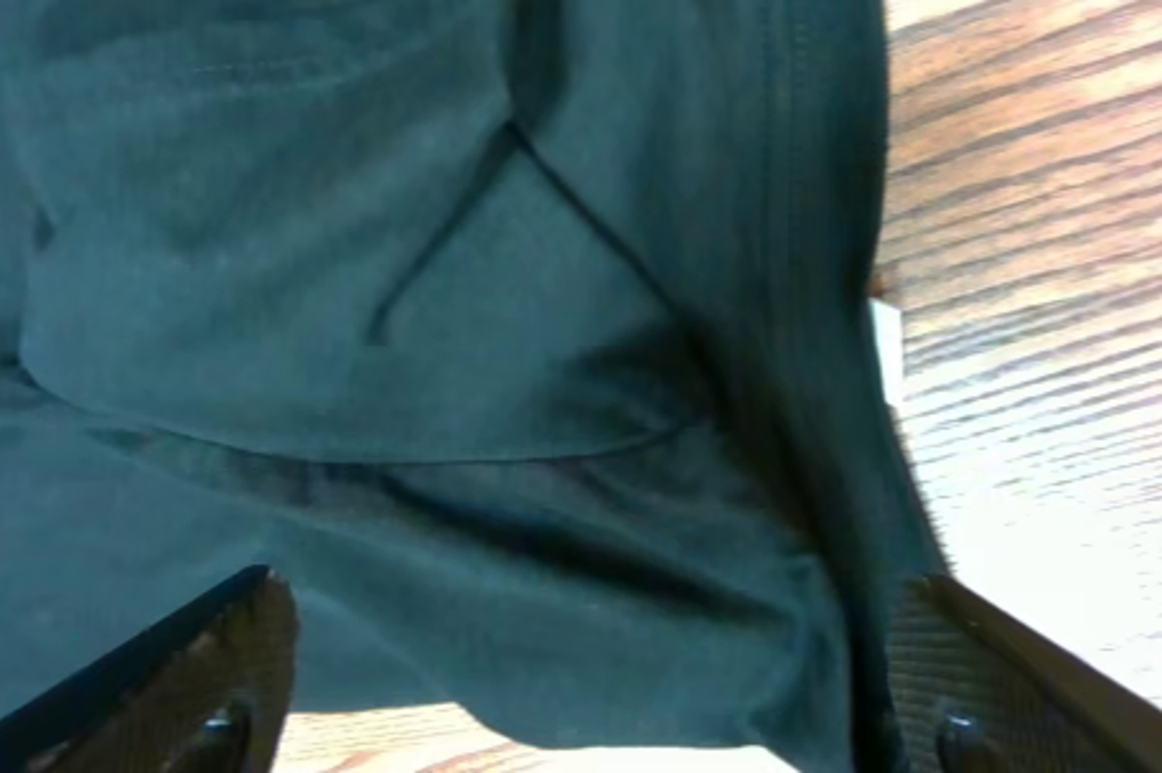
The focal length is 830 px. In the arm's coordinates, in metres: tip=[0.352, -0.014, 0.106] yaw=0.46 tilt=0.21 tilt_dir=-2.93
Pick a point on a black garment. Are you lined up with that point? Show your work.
Black garment: pixel (413, 125)
Spot straight below the gripper: (688, 288)
Error right in the image ≈ -0.067 m
Error up in the image ≈ 0.036 m
Image right, in the arm's axes = (cos(yaw), sin(yaw)) = (cos(0.46), sin(0.46)) = (0.896, 0.444)
Image up, in the arm's axes = (-sin(yaw), cos(yaw)) = (-0.444, 0.896)
Move = error right × image right + error up × image up = -0.067 × (0.896, 0.444) + 0.036 × (-0.444, 0.896) = (-0.076, 0.003) m
Target = tip + move = (0.352, -0.014) + (-0.076, 0.003) = (0.276, -0.011) m
Length of the move = √((-0.076)² + 0.003²) = 0.076 m
Lined up (within 0.02 m)? 0.076 ≥ 0.02, so no
